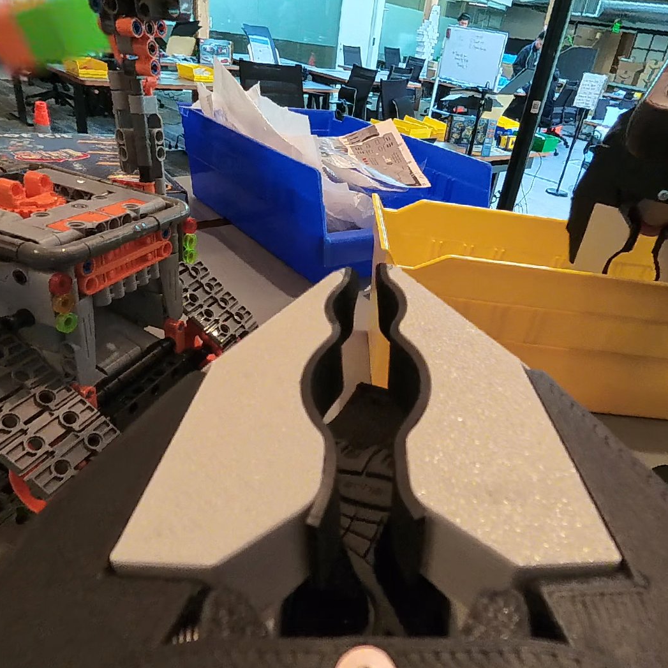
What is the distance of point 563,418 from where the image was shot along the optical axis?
0.269ft

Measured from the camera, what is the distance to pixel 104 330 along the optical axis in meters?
0.266

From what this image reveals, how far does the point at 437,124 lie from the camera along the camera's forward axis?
3079 mm

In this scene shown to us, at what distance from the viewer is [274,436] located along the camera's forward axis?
8.2 cm

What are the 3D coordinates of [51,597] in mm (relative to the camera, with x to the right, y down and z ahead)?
(-32, 30, 63)

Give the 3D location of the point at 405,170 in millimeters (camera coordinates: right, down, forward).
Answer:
(80, -176, 538)

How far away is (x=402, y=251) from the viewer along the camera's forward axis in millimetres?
367

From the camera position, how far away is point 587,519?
67 mm

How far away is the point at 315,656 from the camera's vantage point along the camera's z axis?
0.052m

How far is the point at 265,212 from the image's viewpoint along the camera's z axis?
480 millimetres

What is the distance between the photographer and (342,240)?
41.9 centimetres

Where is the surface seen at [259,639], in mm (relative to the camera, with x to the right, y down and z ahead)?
(-7, 31, 54)
